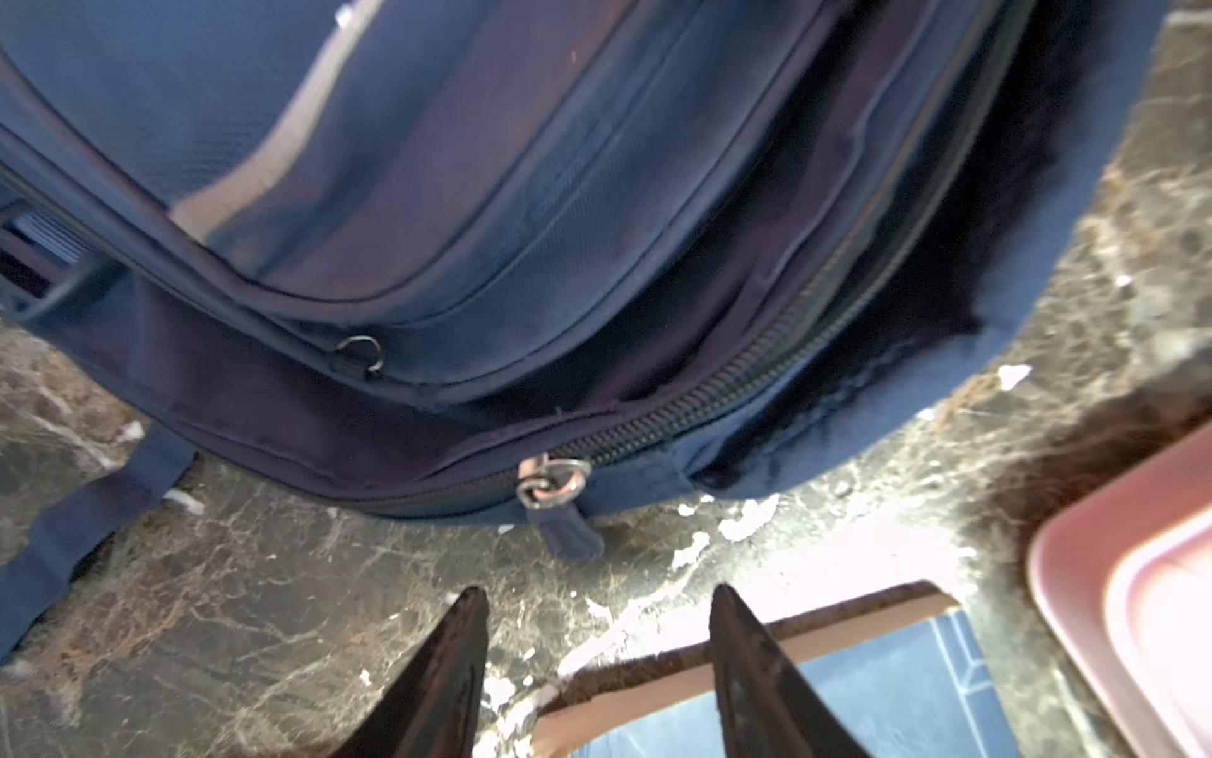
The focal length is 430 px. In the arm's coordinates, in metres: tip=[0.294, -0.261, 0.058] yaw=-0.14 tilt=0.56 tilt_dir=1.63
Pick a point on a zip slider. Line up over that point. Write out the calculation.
Zip slider: pixel (553, 480)
Going straight down, the gripper lands at: (608, 546)
Offset right in the image ≈ -0.005 m
Offset up in the image ≈ 0.030 m
Image right, in the arm's axes = (cos(yaw), sin(yaw)) = (cos(-0.14), sin(-0.14)) = (0.990, -0.140)
Image up, in the arm's axes = (-sin(yaw), cos(yaw)) = (0.140, 0.990)
Move = offset right * image right + offset up * image up = -0.005 * (0.990, -0.140) + 0.030 * (0.140, 0.990) = (-0.001, 0.030) m
Target = tip + move = (0.294, -0.261) + (-0.001, 0.030) = (0.293, -0.231) m
Distance to move = sqrt((-0.001)^2 + 0.030^2) = 0.030 m
Lined up before the move (within 0.02 m)? 0.030 >= 0.02, so no
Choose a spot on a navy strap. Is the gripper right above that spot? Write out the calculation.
Navy strap: pixel (111, 501)
Going straight down, the gripper lands at: (608, 546)
Offset right in the image ≈ -0.181 m
Offset up in the image ≈ 0.011 m
Image right, in the arm's axes = (cos(yaw), sin(yaw)) = (cos(-0.14), sin(-0.14)) = (0.990, -0.140)
Image up, in the arm's axes = (-sin(yaw), cos(yaw)) = (0.140, 0.990)
Move = offset right * image right + offset up * image up = -0.181 * (0.990, -0.140) + 0.011 * (0.140, 0.990) = (-0.178, 0.036) m
Target = tip + move = (0.294, -0.261) + (-0.178, 0.036) = (0.116, -0.225) m
Distance to move = sqrt((-0.178)^2 + 0.036^2) = 0.182 m
Lined up (within 0.02 m)? 0.182 >= 0.02, so no
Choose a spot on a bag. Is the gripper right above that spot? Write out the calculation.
Bag: pixel (629, 246)
Going straight down, the gripper lands at: (608, 546)
Offset right in the image ≈ 0.009 m
Offset up in the image ≈ 0.076 m
Image right, in the arm's axes = (cos(yaw), sin(yaw)) = (cos(-0.14), sin(-0.14)) = (0.990, -0.140)
Image up, in the arm's axes = (-sin(yaw), cos(yaw)) = (0.140, 0.990)
Move = offset right * image right + offset up * image up = 0.009 * (0.990, -0.140) + 0.076 * (0.140, 0.990) = (0.020, 0.074) m
Target = tip + move = (0.294, -0.261) + (0.020, 0.074) = (0.314, -0.187) m
Distance to move = sqrt(0.020^2 + 0.074^2) = 0.077 m
Lined up (within 0.02 m)? 0.077 >= 0.02, so no
